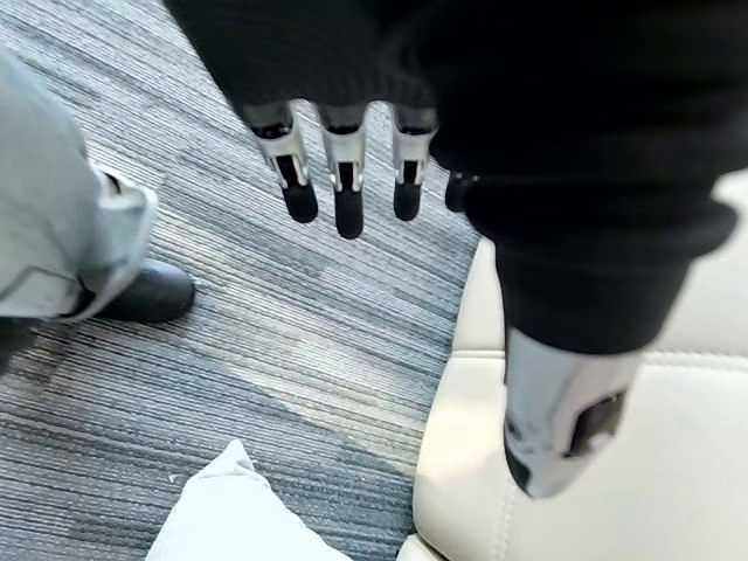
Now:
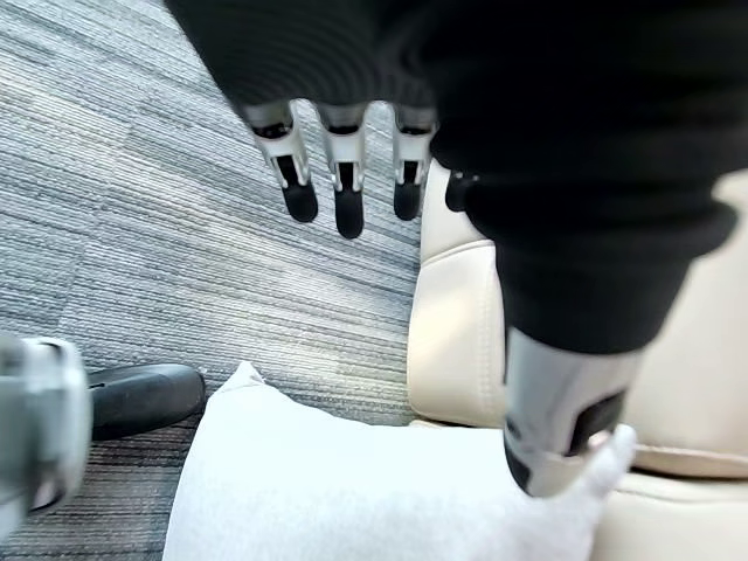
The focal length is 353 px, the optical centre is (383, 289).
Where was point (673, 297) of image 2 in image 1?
on the gripper
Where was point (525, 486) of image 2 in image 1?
on the gripper
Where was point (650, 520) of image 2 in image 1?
out of view
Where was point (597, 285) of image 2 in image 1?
on the gripper
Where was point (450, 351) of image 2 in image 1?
[466, 484]
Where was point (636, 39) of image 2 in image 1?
on the gripper
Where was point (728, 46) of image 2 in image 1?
on the gripper
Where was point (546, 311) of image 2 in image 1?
on the gripper
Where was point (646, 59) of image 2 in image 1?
on the gripper
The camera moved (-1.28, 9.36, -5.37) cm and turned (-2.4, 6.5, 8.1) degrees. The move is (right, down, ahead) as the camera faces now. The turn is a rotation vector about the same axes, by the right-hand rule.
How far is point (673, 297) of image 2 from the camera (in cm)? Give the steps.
Match in image 1: it moves with the camera, so can't triangulate
Depth ≈ 6.2 cm
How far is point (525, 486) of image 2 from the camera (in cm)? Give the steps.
Match in image 1: it moves with the camera, so can't triangulate
Depth ≈ 9.5 cm
